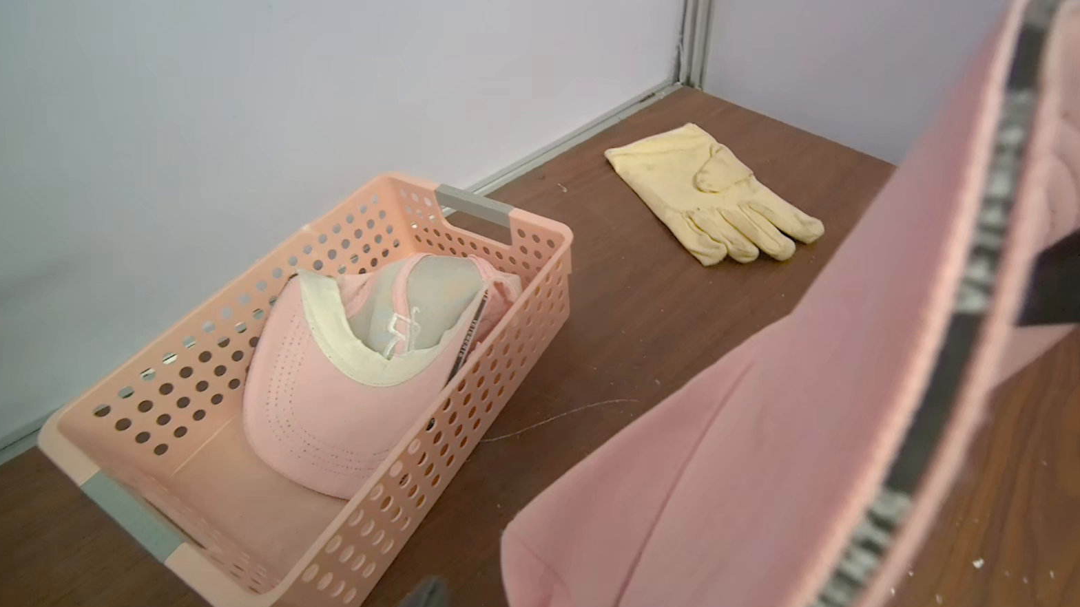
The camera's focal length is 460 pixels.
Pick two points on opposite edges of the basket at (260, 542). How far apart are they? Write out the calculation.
True span ≈ 22.1 cm
Edge pixels: (231, 283), (455, 472)
Span in the image = √((455 − 231)² + (472 − 283)²) = 293 px
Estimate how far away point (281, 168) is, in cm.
41.9
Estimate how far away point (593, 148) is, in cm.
60.7
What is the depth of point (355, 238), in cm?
41.2
